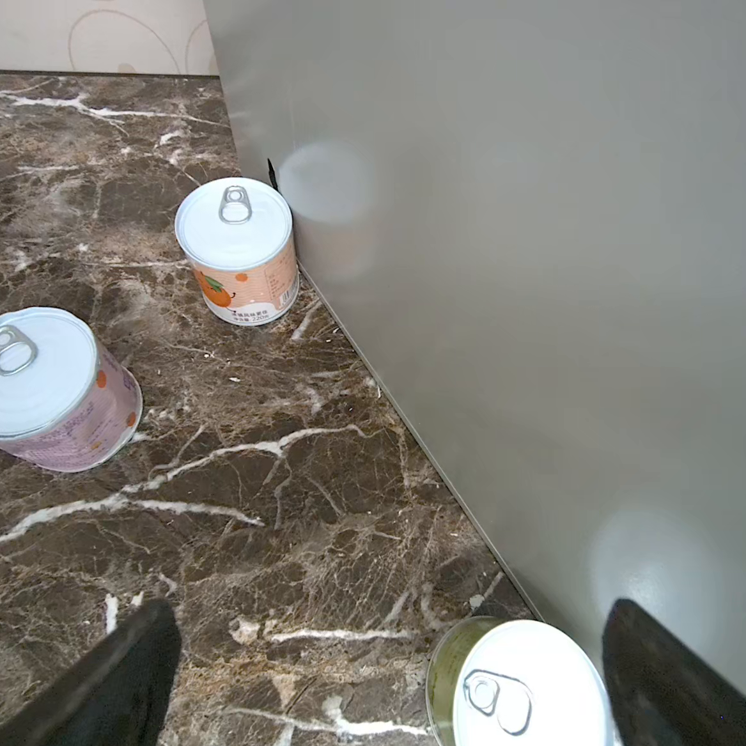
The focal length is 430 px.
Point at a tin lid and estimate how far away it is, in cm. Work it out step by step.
Location: (234, 218)
Opposite edges: (174, 224), (291, 224)
Size in the image = 291 - 174 = 117 px
Real size ~ 7.5 cm
Depth = focal length * real size / size in the image = 430 * 7.5 / 117 = 27.6 cm
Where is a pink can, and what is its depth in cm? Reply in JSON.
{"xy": [38, 391], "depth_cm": 23.1}
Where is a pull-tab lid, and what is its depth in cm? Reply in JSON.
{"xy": [532, 716], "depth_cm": 19.3}
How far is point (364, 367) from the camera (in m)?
0.324
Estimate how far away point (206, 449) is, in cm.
28.7
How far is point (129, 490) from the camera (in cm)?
27.2
